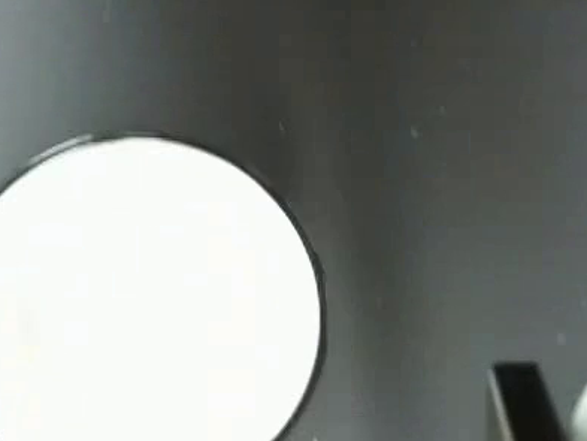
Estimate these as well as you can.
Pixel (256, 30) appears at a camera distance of 37.1 cm.
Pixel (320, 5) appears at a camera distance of 37.4 cm.
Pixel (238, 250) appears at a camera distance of 27.7 cm.
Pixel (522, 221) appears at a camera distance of 38.2 cm.
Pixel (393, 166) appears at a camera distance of 37.6 cm.
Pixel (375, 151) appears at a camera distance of 37.5 cm.
